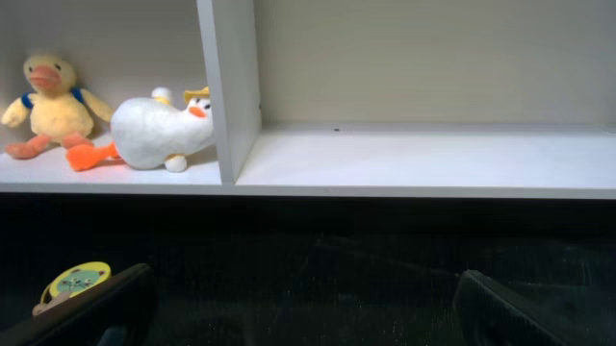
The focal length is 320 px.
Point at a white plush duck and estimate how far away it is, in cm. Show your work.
Pixel: (159, 133)
Edges: (140, 98), (141, 169)
Span in pixels = √((141 − 140)² + (169 − 98)²) = 71 px
True span ≈ 7.6 cm
Distance = focal length × true span / span in pixels = 320 × 7.6 / 71 = 34.3 cm
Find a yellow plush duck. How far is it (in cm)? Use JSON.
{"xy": [61, 119], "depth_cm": 39.1}
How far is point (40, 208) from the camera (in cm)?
43.9
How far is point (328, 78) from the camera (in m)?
0.444
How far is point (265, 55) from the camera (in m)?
0.433
